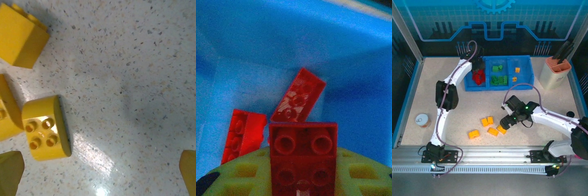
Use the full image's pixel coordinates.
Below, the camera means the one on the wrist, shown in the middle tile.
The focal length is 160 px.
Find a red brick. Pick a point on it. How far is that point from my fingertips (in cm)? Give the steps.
Where the fingertips would meet: at (303, 156), depth ≈ 9.3 cm
Red brick: at (303, 141), depth ≈ 7.2 cm
Ahead = object depth − fingertip depth = 7.2 − 9.3 = -2.1 cm
Right of the fingertips ≈ 0.0 cm
Down from the fingertips ≈ -1.5 cm
Distance = √(ahead² + right² + down²) = √((-2.1)² + 0.0² + (-1.5)²) = 2.6 cm
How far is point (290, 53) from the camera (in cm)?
13.1
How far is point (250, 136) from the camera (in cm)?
14.2
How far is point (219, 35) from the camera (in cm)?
12.1
